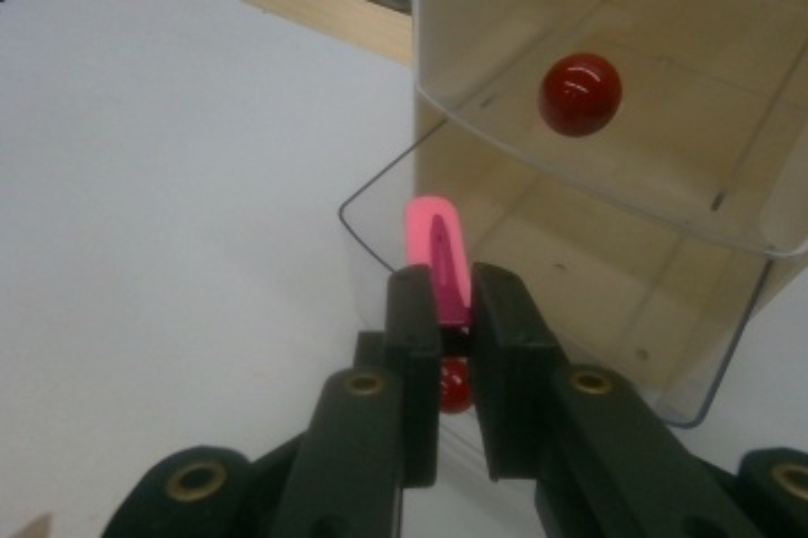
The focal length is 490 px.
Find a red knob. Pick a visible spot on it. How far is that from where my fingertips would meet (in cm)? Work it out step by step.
Where the fingertips would meet: at (445, 299), depth ≈ 11.2 cm
Red knob: at (582, 93), depth ≈ 10.3 cm
Ahead = object depth - fingertip depth = 10.3 - 11.2 = -0.9 cm
Right of the fingertips ≈ 2.8 cm
Down from the fingertips ≈ -4.4 cm
Distance = √(ahead² + right² + down²) = √((-0.9)² + 2.8² + (-4.4)²) = 5.3 cm
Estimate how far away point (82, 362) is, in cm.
22.2
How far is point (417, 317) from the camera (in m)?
0.083
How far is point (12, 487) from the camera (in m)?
0.191
